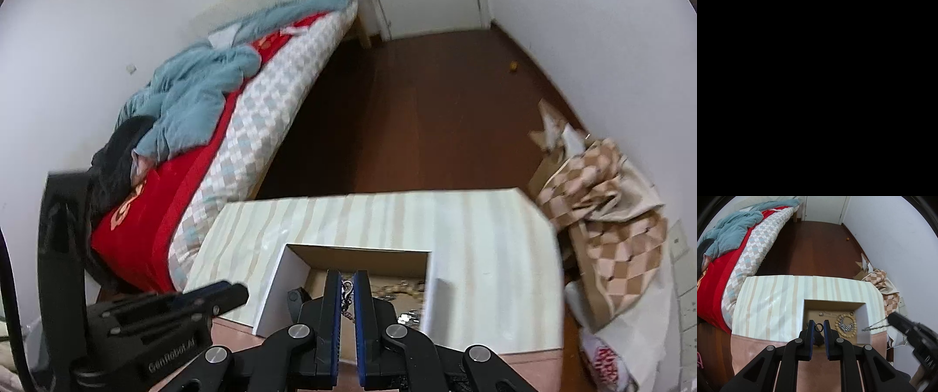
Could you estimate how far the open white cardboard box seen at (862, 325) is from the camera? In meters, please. 0.242 metres
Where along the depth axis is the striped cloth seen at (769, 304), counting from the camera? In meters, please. 0.267 metres
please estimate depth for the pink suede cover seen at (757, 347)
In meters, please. 0.206 metres
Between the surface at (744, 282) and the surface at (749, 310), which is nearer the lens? the surface at (749, 310)
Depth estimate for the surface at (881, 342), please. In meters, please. 0.265 metres
